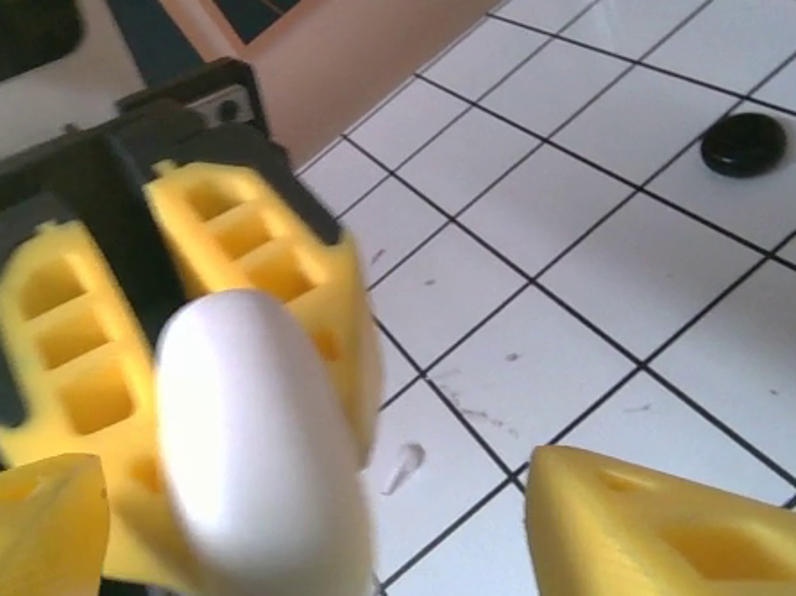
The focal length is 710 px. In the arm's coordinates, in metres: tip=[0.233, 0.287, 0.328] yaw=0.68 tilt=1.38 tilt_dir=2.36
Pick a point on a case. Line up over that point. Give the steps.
Case: at (256, 462)
Spot straight below the gripper: (315, 488)
Error right in the picture ≈ 0.000 m
Error up in the picture ≈ -0.003 m
Picture right, in the arm's axes = (cos(yaw), sin(yaw)) = (cos(0.68), sin(0.68)) = (0.778, 0.629)
Picture up, in the arm's axes = (-sin(yaw), cos(yaw)) = (-0.629, 0.778)
Move = error right * picture right + error up * picture up = 0.000 * (0.778, 0.629) + (-0.003) * (-0.629, 0.778) = (0.002, -0.002) m
Target = tip + move = (0.233, 0.287) + (0.002, -0.002) = (0.235, 0.285) m
Length of the move = sqrt(0.002^2 + (-0.002)^2) = 0.003 m
Already lined up (within 0.02 m)? 0.003 < 0.02, so yes
